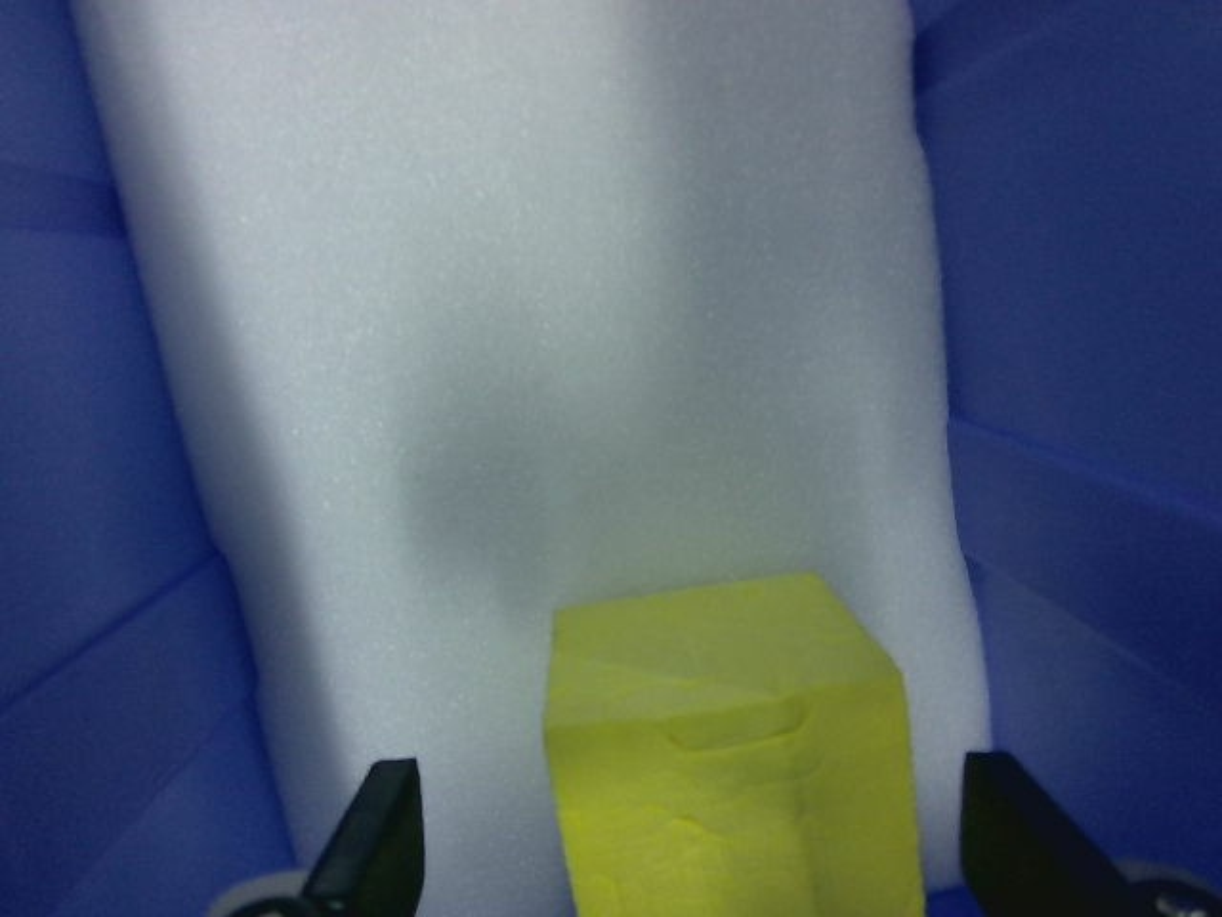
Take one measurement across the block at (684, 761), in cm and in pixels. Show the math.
Physical size ≈ 6.3 cm
Endpoints: (551, 773), (908, 741)
Apparent size = sqrt((908 - 551)^2 + (773 - 741)^2) = 358 px
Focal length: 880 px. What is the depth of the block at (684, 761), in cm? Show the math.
Distance from the camera = focal length * physical size / apparent size = 880 * 6.3 / 358 = 15.5 cm
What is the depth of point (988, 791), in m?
0.13
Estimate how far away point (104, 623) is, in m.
0.17
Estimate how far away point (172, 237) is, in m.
0.20
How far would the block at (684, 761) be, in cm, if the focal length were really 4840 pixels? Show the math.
Distance from the camera = focal length * physical size / apparent size = 4840 * 6.3 / 358 = 85.2 cm
